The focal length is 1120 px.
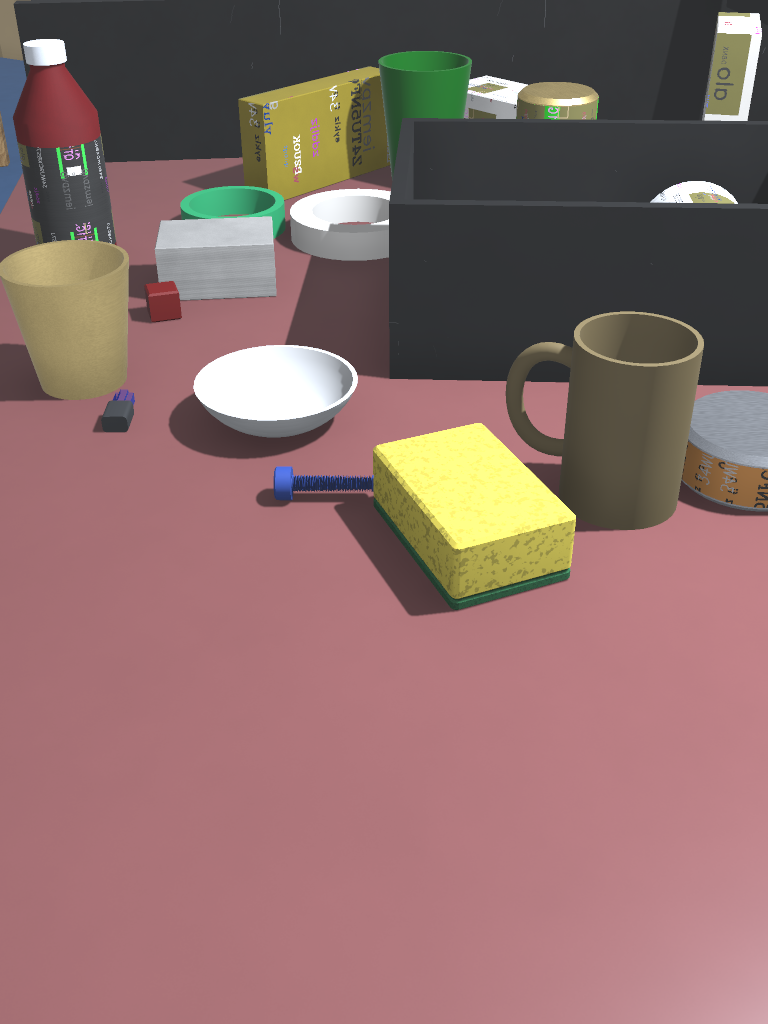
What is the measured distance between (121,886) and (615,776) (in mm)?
200

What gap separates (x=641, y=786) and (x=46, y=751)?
0.248 m

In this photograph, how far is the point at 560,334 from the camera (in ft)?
2.390

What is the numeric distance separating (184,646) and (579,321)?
1.147 feet

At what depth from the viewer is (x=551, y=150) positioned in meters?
0.850

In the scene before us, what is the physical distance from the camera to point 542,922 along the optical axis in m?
0.400

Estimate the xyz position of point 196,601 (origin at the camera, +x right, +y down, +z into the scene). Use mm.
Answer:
(-93, 44, 554)

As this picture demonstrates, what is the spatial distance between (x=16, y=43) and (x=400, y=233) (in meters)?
4.623

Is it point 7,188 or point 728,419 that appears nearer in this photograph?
point 728,419

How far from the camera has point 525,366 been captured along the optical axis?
0.608m

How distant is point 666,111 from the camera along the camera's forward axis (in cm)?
133.2

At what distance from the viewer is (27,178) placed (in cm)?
87.6

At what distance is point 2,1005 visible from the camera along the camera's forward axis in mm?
375

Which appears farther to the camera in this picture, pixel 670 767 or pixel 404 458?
pixel 404 458

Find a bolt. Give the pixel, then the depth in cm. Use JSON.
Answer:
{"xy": [315, 483], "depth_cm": 62.3}

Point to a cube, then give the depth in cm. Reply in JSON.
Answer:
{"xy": [163, 301], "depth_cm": 82.3}

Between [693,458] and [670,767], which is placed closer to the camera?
[670,767]

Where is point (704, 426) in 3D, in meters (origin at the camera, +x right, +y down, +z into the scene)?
(0.180, -0.048, 0.626)

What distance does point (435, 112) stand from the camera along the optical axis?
1026 mm
